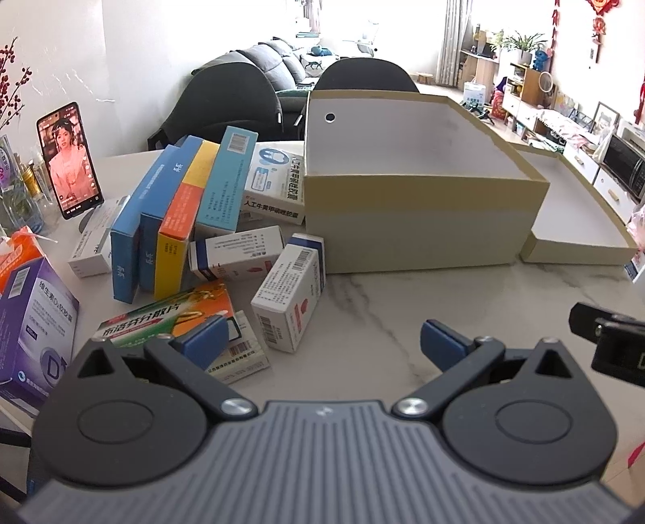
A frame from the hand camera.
How far is the white box seen at <283, 304> from where the picture was taken?
[A] 212 millimeters [B] 148 millimeters

A

how long is the thing, the white box seen at <283, 304>
[A] 101 millimeters [B] 458 millimeters [C] 215 millimeters [D] 47 millimeters

A

